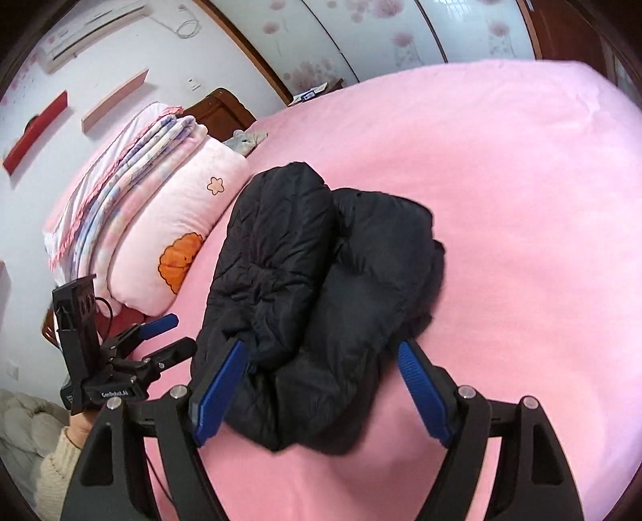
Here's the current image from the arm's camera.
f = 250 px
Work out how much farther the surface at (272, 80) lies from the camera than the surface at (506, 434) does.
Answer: 153 cm
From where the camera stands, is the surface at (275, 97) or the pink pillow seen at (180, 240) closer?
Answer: The pink pillow seen at (180, 240)
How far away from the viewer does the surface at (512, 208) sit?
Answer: 27 cm
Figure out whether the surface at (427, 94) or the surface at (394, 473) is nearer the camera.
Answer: The surface at (394, 473)
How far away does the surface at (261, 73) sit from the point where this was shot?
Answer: 153 cm
